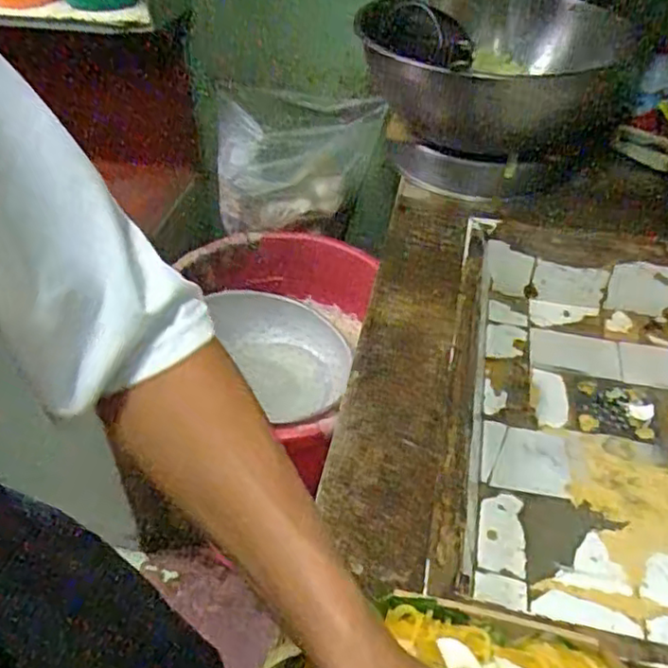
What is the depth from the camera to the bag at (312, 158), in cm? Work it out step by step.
Opposite edges: (217, 145), (381, 145)
Actual size parallel to the image plane ≈ 32.6 cm
Apparent size = 381 - 217 = 164 px
Focal length ≈ 650 px
Distance = focal length × actual size / apparent size = 650 × 32.6 / 164 = 129.2 cm
